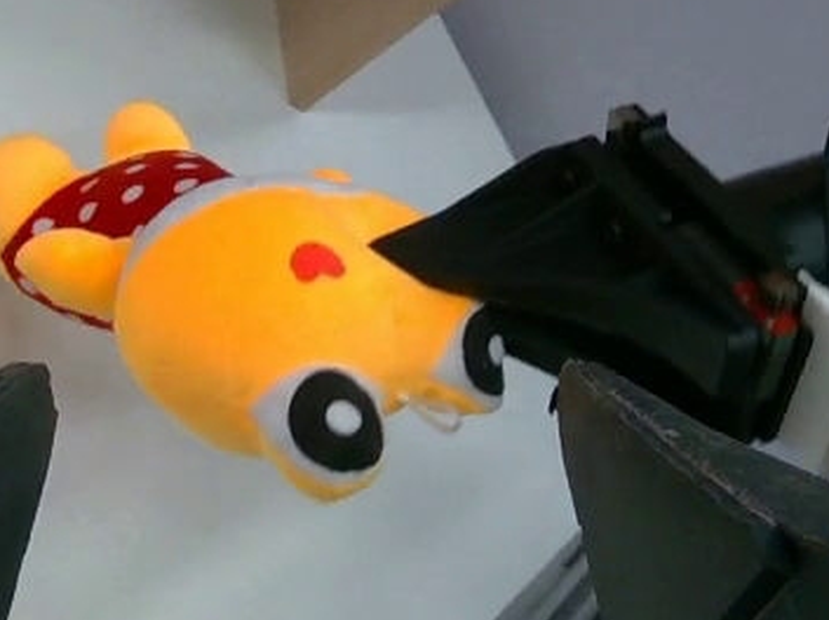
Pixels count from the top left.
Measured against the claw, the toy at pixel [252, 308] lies left.
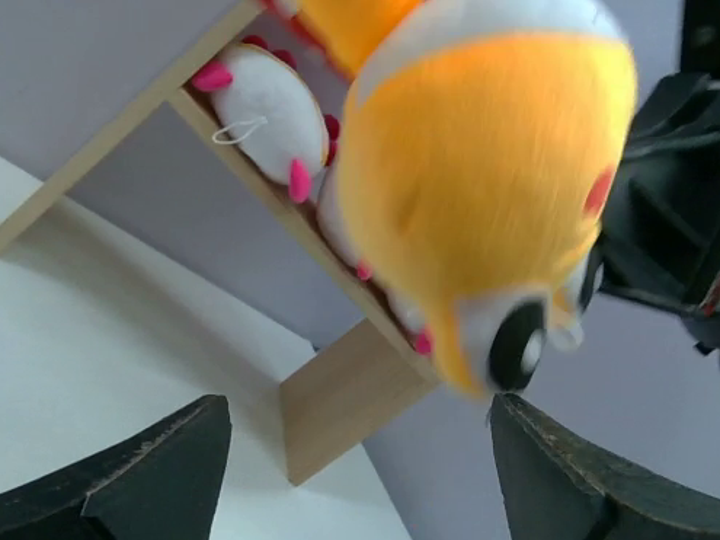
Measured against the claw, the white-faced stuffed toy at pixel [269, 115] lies left.
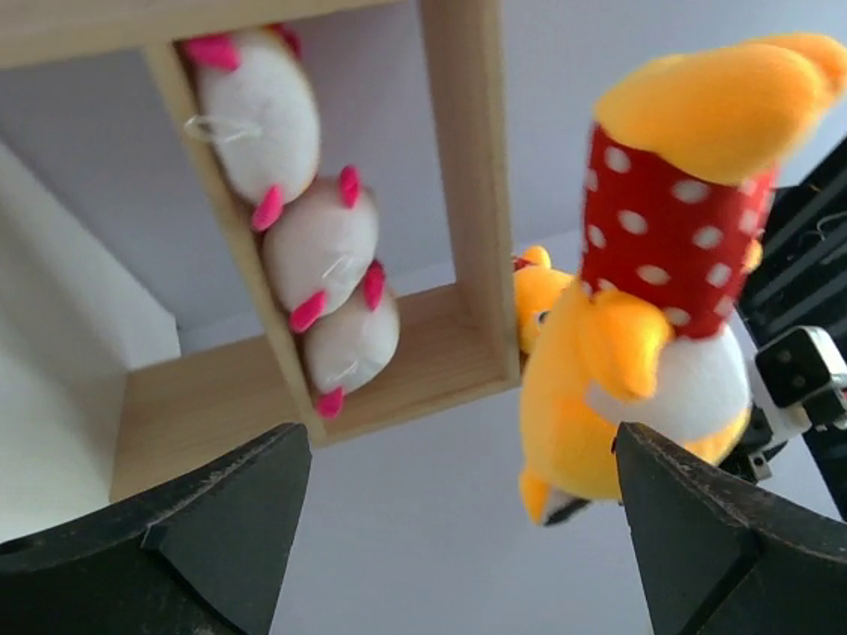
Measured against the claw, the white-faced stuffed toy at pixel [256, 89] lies left.
